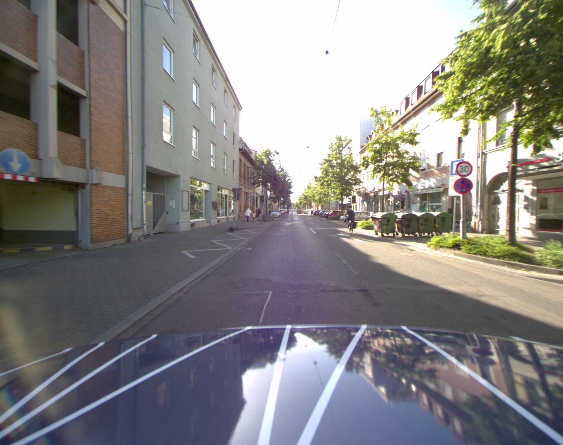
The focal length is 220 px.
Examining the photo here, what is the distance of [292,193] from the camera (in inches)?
2194

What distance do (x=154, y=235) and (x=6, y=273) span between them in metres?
6.34

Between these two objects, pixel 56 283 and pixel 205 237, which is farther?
pixel 205 237

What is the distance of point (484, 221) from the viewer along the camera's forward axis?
14.1 meters

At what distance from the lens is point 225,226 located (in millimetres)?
18618

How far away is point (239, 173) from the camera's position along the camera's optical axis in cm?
2717

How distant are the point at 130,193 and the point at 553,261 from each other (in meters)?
13.7

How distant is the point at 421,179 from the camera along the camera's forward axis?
831 inches

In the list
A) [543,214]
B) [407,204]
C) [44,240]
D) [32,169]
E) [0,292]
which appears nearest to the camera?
[0,292]

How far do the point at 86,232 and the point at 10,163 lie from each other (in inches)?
103

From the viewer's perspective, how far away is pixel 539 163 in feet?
31.6

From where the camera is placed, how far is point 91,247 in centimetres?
747

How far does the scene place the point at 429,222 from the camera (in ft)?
41.9

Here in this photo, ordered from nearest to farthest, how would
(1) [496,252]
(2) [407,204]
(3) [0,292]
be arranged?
1. (3) [0,292]
2. (1) [496,252]
3. (2) [407,204]

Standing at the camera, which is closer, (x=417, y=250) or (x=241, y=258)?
(x=241, y=258)

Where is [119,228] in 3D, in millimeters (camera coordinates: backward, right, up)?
(-8603, -6014, -208)

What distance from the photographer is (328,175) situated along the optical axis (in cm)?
3241

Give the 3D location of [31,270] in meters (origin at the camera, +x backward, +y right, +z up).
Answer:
(-5.72, -6.06, -1.15)

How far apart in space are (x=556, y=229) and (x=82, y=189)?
65.5ft

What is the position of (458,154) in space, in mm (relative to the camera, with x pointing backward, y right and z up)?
(-16357, 13534, 5202)

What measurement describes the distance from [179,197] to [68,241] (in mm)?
5385

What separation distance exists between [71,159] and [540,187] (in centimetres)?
1999

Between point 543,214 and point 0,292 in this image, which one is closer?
point 0,292
